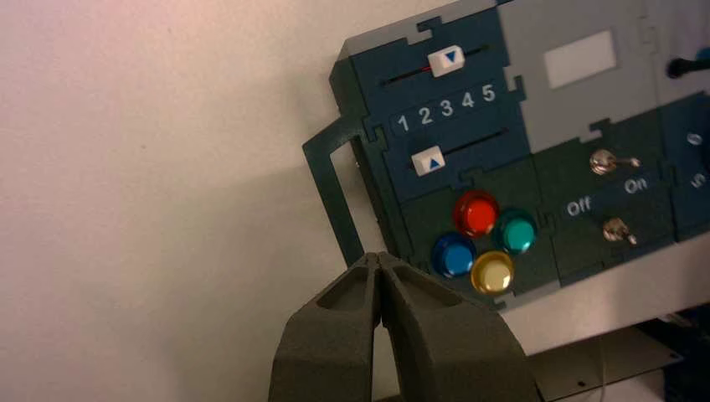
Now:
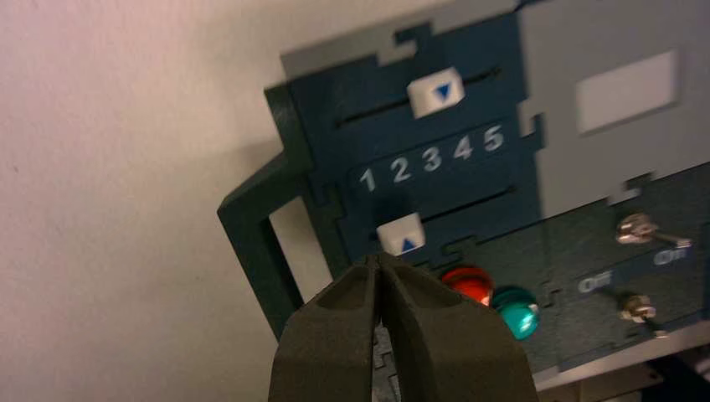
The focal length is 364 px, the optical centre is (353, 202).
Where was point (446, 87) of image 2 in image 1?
[453, 54]
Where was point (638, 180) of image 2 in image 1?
[601, 124]
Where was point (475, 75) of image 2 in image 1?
[472, 50]
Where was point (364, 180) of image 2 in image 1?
[401, 123]
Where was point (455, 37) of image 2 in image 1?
[456, 25]
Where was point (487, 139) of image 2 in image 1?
[485, 93]
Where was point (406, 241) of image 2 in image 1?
[433, 161]
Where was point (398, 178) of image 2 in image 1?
[424, 121]
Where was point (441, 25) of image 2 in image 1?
[448, 17]
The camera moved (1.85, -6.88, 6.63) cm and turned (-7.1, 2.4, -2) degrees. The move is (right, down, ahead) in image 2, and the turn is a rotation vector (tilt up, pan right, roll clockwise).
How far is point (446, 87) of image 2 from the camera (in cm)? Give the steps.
Match in image 1: (453, 54)
Lens distortion: small
Corrected for the turn = (453, 54) rotated by (7.1, -2.4, 2) degrees = (448, 4)
Disparity in y = 4 − 87 = -83 px
Pixels from centre = 4 − 202 = -198 px
Depth = (focal length × move down − pixels from centre × move ahead) / disparity = (364 × (-6.88) − (-198) × 6.63) / (-83) = (-2504.32 − (-1312.74)) / (-83) = -1191.58 / (-83) = 14.4 cm
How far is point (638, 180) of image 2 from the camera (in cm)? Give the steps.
Match in image 1: (601, 124)
Lens distortion: small
Corrected for the turn = (601, 124) rotated by (7.1, -2.4, 2) degrees = (590, 87)
Disparity in y = 87 − 180 = -93 px
Pixels from centre = 87 − 202 = -115 px
Depth = (focal length × move down − pixels from centre × move ahead) / disparity = (364 × (-6.88) − (-115) × 6.63) / (-93) = (-2504.32 − (-762.45)) / (-93) = -1741.87 / (-93) = 18.7 cm
